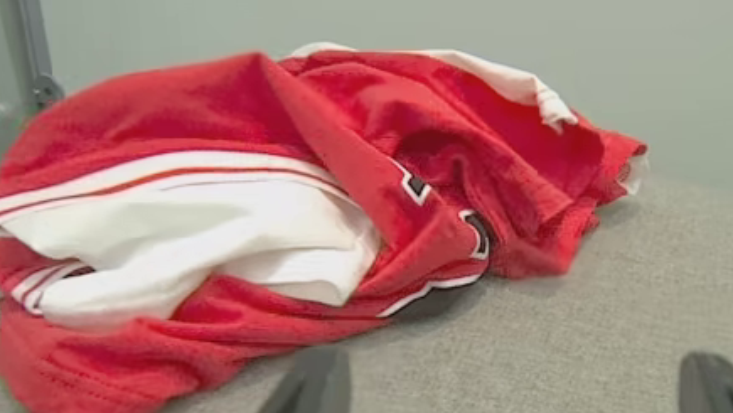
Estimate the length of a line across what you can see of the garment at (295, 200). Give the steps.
Actual span ≈ 12.2 cm
Edges: (243, 56), (344, 336)
Span in pixels = √((344 − 243)² + (336 − 56)²) = 298 px
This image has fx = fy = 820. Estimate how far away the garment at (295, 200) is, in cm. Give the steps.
Depth = focal length × actual span ÷ span in pixels = 820 × 12.2 ÷ 298 = 33.6 cm
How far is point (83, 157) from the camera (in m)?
0.322
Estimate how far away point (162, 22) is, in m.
0.871
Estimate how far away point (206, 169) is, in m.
0.316
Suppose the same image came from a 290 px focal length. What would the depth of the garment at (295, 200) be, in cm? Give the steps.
Depth = focal length × actual span ÷ span in pixels = 290 × 12.2 ÷ 298 = 11.9 cm
